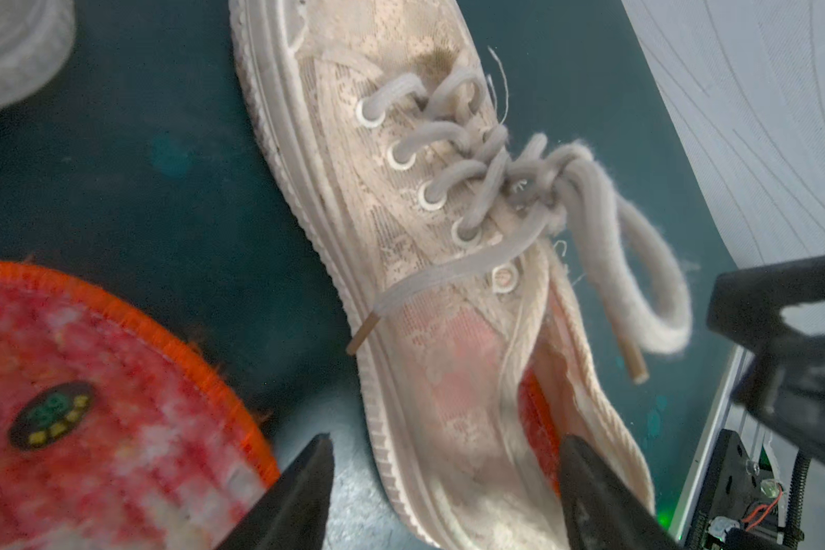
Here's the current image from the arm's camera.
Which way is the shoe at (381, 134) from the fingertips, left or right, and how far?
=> Left: 1.0 inches.
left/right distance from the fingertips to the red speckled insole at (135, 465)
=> Left: 3.6 inches.
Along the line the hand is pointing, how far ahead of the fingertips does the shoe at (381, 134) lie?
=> 2.8 inches.
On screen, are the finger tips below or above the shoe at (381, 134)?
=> Below.
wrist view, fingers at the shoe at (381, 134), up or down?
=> Up.
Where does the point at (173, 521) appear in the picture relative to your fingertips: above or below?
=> Below.
